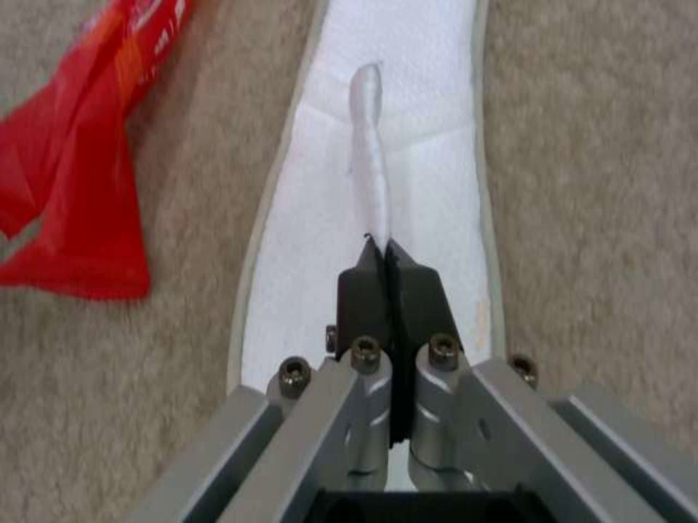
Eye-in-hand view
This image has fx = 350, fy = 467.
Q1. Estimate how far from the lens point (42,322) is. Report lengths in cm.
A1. approx. 16.2 centimeters

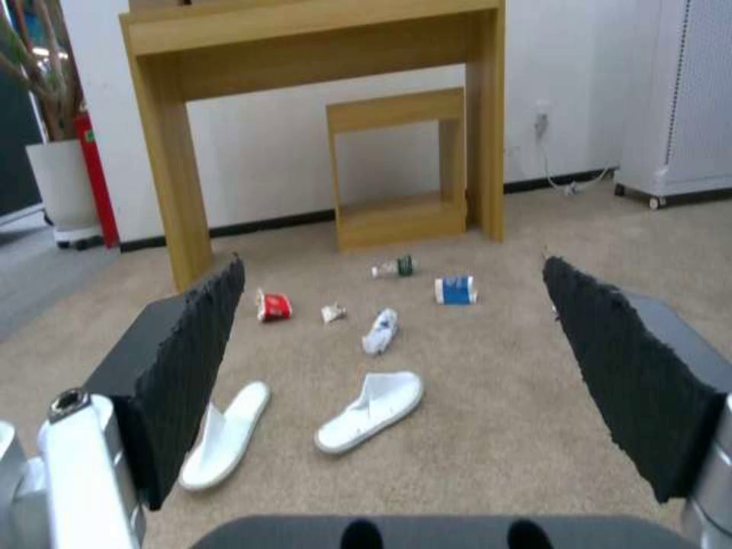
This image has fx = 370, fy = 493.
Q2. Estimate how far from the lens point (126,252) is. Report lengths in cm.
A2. approx. 201.1 centimeters

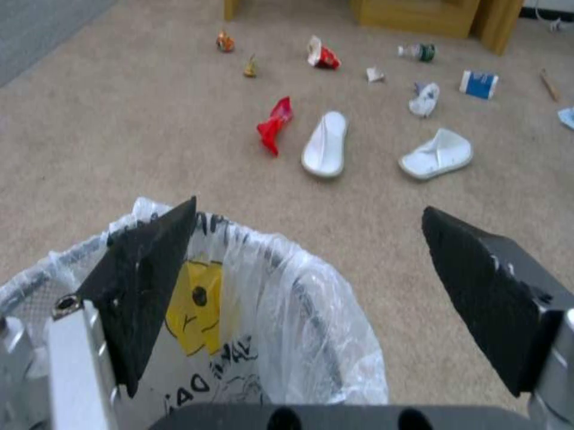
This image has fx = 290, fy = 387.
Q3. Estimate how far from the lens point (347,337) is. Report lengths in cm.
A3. approx. 19.5 centimeters

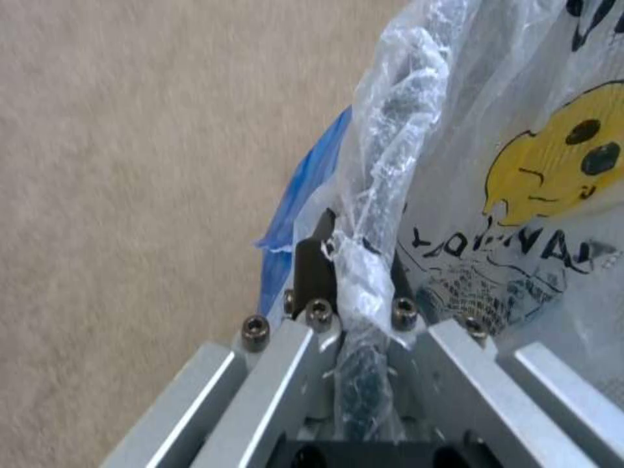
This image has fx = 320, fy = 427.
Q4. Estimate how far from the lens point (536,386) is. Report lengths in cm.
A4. approx. 7.3 centimeters

